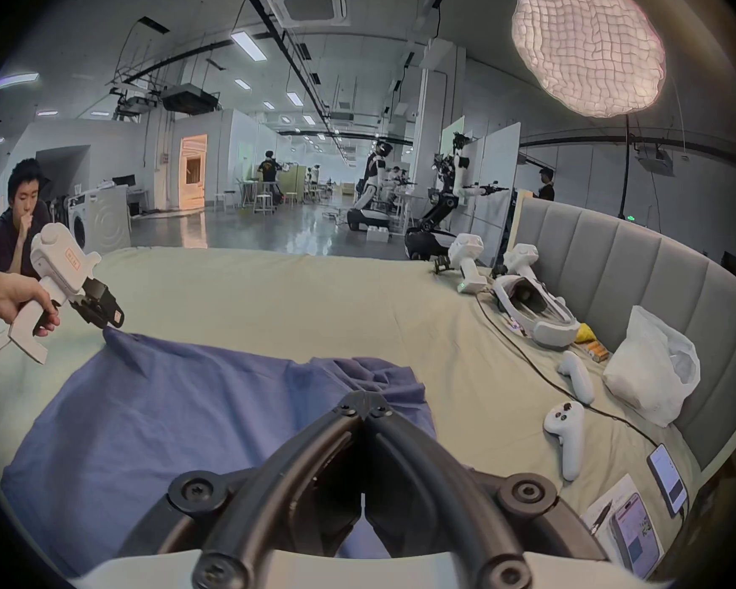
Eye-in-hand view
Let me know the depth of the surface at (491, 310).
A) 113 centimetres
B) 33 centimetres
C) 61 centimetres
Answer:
C
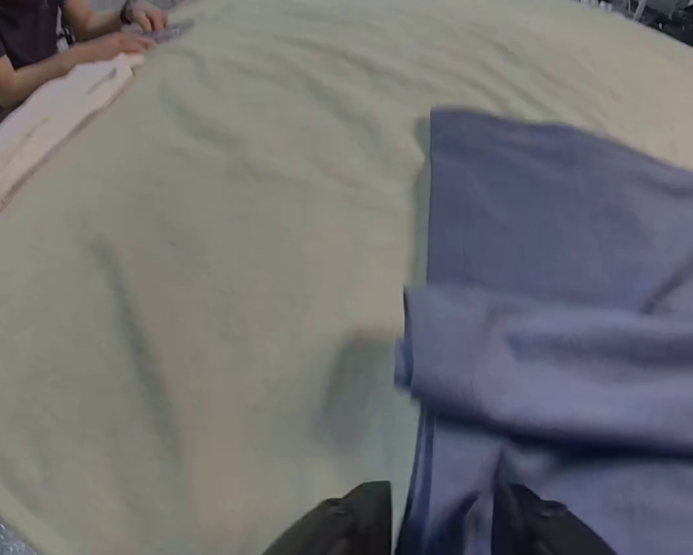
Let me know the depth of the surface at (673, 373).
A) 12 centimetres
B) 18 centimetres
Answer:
A
